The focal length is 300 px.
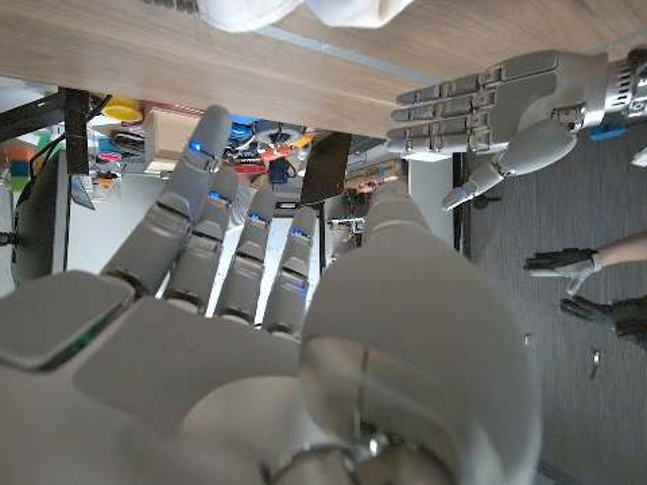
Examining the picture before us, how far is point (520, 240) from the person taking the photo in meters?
1.857

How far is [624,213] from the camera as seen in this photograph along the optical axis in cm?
154.8

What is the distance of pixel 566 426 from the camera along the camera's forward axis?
174.0 centimetres

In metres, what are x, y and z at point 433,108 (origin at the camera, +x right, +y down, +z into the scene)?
(0.130, -0.150, 0.386)

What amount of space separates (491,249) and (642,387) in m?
0.834

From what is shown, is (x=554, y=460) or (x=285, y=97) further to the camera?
(x=554, y=460)

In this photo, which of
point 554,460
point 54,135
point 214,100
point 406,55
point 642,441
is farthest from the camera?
point 554,460

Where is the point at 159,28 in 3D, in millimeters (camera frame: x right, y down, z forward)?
(-207, -248, 359)

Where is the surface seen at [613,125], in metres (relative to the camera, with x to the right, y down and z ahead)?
(0.280, -0.105, 0.333)

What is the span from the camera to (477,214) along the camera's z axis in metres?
2.044

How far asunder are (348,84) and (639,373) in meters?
1.872

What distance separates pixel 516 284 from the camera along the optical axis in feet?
6.183

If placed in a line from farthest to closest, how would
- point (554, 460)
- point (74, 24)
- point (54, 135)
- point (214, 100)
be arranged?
point (554, 460), point (54, 135), point (214, 100), point (74, 24)

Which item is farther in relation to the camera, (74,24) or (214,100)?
(214,100)

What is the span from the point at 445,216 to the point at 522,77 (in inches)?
72.95

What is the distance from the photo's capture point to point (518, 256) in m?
1.871

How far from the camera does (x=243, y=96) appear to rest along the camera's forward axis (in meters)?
0.547

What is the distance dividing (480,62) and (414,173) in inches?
57.63

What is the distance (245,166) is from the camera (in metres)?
1.184

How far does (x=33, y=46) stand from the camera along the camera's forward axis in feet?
1.177

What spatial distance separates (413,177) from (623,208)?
0.930 m

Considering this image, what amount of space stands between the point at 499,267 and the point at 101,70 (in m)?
2.103

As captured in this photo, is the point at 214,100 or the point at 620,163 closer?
the point at 214,100
